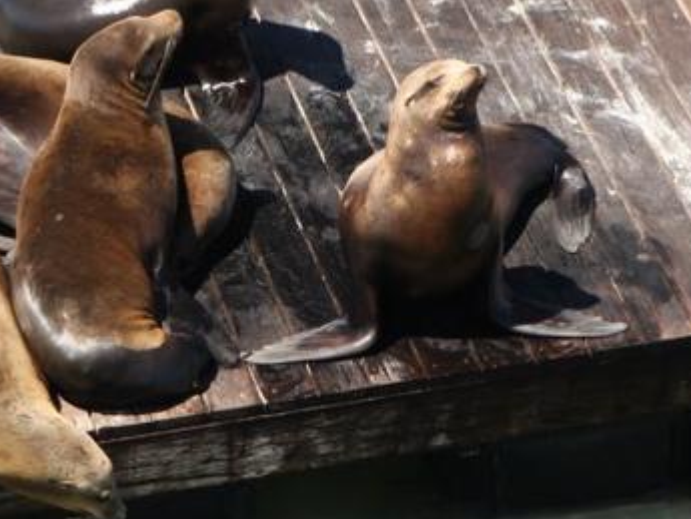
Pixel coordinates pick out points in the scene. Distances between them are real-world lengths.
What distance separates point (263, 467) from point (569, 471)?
899 millimetres

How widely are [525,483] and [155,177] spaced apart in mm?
1170

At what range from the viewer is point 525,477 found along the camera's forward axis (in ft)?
44.6

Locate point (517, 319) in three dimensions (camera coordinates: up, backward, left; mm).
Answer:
(-132, -13070, -378)

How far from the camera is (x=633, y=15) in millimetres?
14972

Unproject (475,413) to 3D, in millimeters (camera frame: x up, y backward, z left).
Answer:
(-339, -13083, -286)

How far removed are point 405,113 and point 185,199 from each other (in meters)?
0.85

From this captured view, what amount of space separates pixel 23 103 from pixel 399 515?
4.23 ft

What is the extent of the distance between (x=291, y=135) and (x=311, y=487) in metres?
0.99

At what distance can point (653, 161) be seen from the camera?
14.1 m

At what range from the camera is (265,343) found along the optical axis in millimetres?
13120

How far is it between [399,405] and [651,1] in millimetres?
2399

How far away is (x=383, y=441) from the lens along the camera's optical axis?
13084 mm

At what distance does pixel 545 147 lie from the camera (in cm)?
1373

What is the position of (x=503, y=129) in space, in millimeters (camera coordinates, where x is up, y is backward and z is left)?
(302, -13803, -367)

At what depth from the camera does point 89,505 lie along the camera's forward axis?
1254cm

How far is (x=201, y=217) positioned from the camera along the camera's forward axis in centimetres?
1346

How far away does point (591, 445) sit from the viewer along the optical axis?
13531 millimetres
